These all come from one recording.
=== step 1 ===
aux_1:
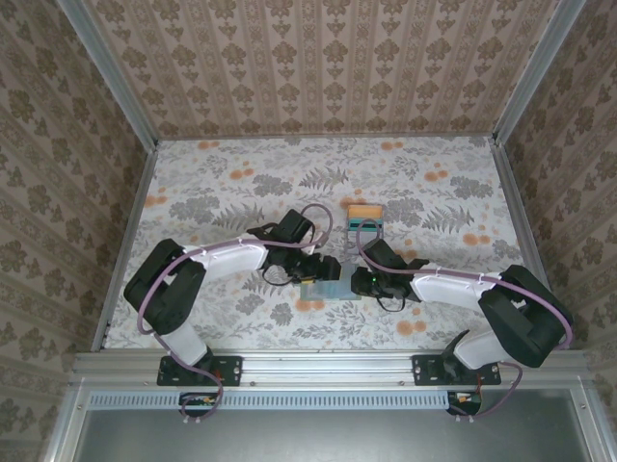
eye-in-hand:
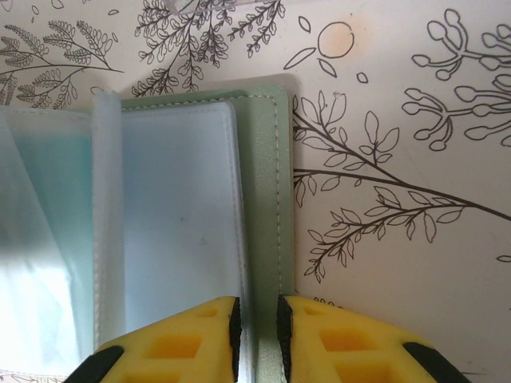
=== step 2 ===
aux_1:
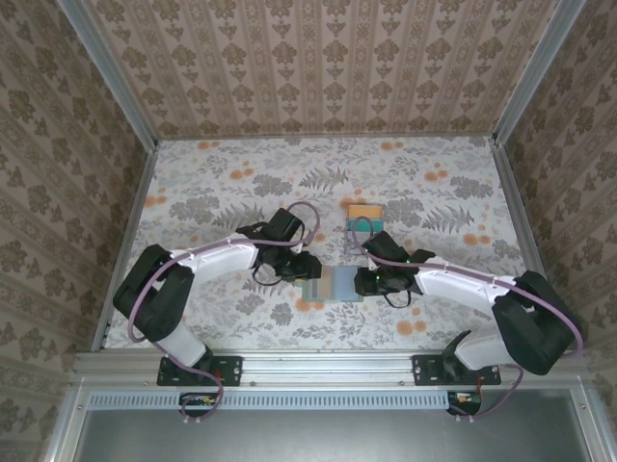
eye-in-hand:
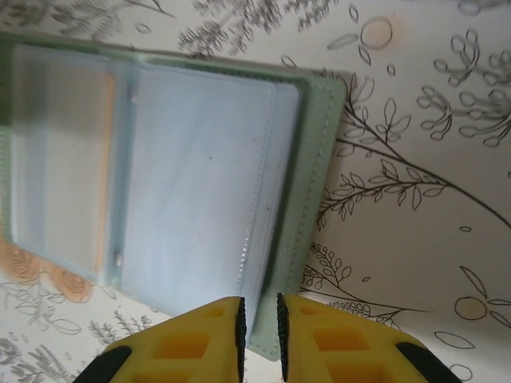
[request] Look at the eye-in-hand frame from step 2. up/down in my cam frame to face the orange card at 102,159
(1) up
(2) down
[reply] (1)
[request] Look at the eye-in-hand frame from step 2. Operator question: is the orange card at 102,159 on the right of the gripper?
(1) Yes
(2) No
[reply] (2)
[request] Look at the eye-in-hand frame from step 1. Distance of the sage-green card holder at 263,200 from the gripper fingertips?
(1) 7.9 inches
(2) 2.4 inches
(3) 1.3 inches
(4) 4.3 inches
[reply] (3)
